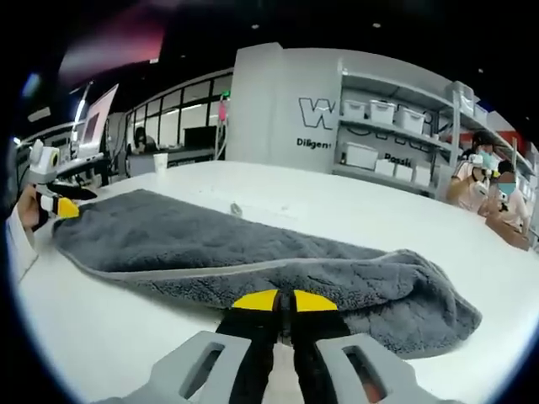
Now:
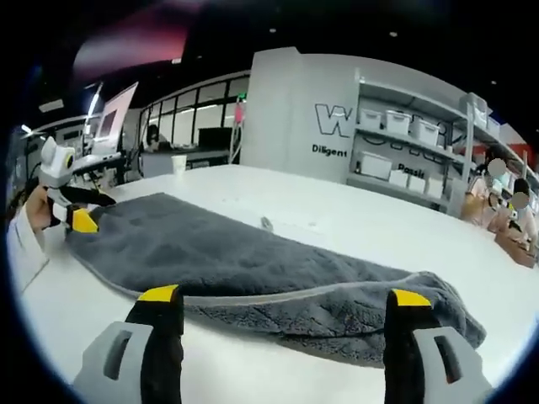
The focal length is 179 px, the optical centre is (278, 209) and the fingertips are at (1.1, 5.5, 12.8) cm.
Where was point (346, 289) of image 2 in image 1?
[301, 265]
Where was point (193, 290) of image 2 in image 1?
[148, 266]
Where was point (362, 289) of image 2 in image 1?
[323, 265]
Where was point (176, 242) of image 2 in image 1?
[145, 229]
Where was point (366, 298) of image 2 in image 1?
[325, 274]
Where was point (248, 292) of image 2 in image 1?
[196, 266]
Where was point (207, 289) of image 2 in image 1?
[161, 265]
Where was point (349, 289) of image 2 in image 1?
[305, 265]
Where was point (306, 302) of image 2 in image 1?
[252, 276]
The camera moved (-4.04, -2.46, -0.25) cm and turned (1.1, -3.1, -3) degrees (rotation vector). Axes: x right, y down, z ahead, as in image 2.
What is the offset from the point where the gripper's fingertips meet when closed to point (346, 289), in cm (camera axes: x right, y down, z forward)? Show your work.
Same point in image 1: (301, 265)
Lens distortion: too large to triangulate
Depth by eye: about 15.2 cm
Right of the camera: about 6.5 cm
Down from the camera: about 7.7 cm
Offset = (right, down, depth) - fingertips = (6.5, 7.7, 15.2) - (1.1, 5.5, 12.8) = (5.4, 2.2, 2.4) cm
Would the fingertips close on that exact spot? no
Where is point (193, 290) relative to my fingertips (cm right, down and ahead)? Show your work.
Same point in image 1: (148, 266)
Lens distortion: too large to triangulate
Depth by eye: about 13.9 cm
Right of the camera: about -7.9 cm
Down from the camera: about 7.5 cm
Offset = (right, down, depth) - fingertips = (-7.9, 7.5, 13.9) - (1.1, 5.5, 12.8) = (-9.0, 2.0, 1.1) cm
Would the fingertips close on that exact spot? no
